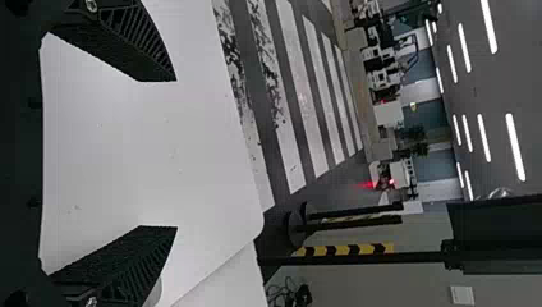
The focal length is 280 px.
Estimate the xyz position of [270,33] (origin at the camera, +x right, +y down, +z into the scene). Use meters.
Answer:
(-0.051, -1.217, 2.845)

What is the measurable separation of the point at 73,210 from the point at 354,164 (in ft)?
16.80

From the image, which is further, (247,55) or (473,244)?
(247,55)

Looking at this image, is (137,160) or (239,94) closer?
(137,160)

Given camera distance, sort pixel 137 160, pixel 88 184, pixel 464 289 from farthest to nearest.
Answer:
1. pixel 464 289
2. pixel 137 160
3. pixel 88 184

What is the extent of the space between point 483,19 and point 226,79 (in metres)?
6.63

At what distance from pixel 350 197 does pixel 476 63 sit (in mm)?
4868

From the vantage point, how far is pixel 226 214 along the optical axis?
1.786 feet

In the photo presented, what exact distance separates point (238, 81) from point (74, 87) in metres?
1.85

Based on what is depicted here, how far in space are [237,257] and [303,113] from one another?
2.78 m

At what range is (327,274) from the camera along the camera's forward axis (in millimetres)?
2327

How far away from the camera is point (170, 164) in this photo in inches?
17.62

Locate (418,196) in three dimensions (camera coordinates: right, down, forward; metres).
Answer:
(6.840, 2.103, 13.195)

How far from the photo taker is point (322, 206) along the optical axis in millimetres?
3214

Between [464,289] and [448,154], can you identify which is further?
[448,154]

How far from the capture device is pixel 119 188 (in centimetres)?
36.7

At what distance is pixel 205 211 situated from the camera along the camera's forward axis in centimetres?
49.5

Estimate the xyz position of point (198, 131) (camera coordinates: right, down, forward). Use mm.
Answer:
(-143, -40, 520)

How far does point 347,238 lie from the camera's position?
2.52m

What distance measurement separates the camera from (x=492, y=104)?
585.6cm

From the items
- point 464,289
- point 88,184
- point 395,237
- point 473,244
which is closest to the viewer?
point 88,184

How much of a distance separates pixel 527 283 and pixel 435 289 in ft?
1.70

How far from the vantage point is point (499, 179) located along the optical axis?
6637mm
